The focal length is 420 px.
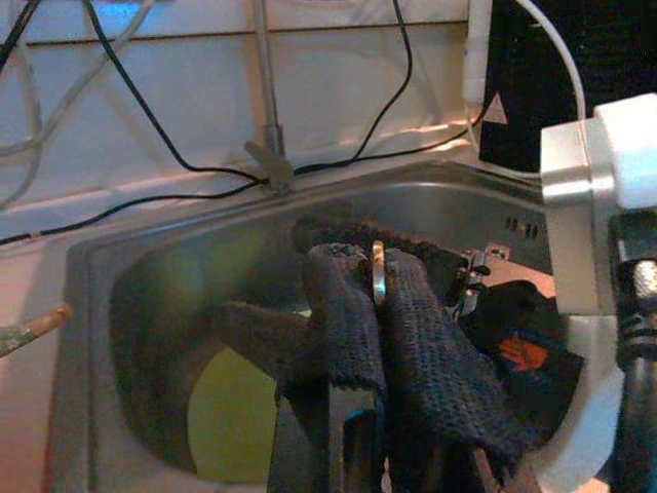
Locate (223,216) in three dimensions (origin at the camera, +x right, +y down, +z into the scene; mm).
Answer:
(-133, -40, 510)

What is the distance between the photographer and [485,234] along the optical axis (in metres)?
0.56

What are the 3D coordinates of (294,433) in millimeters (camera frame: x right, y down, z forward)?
(-5, 27, 59)

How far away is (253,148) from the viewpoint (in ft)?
1.65

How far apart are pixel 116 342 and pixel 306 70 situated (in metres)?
0.44

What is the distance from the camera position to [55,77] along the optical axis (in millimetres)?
420

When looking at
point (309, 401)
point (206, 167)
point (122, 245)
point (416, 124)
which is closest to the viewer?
point (309, 401)

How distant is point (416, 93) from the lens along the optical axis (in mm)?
689

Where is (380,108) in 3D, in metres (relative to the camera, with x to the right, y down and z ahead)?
(0.080, -0.227, 0.666)

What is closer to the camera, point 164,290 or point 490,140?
point 164,290

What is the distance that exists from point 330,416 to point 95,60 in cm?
49.9

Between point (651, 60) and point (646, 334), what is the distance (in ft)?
1.68

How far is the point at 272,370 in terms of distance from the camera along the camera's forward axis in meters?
0.10

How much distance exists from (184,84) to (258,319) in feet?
1.50

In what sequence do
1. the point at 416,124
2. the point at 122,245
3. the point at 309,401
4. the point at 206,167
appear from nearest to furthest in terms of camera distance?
the point at 309,401
the point at 122,245
the point at 206,167
the point at 416,124

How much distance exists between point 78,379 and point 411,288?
0.27 m

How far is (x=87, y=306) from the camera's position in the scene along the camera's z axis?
1.122 ft

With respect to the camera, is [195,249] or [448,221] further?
[448,221]

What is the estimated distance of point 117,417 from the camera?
0.767 ft

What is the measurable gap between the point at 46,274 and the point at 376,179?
16.31 inches

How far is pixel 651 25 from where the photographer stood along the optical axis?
0.43m

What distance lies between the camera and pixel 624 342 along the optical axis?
7.8 cm

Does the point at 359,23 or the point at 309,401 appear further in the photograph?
the point at 359,23
